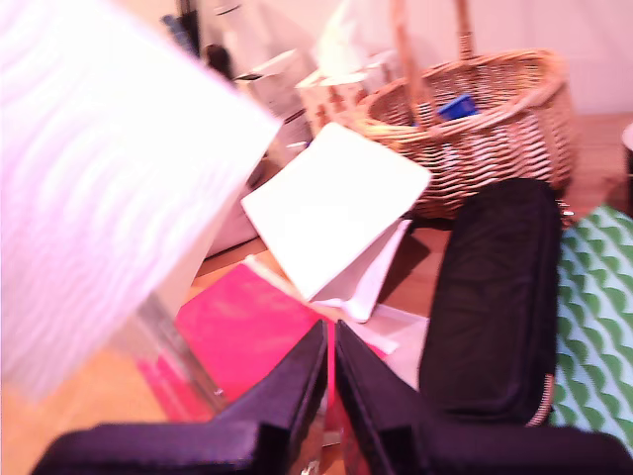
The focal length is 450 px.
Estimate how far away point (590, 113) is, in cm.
56.7
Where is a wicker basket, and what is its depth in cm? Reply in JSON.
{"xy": [519, 136], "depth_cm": 39.2}
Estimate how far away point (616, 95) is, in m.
0.543
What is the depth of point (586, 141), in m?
0.521
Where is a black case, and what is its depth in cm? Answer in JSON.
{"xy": [489, 356], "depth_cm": 27.2}
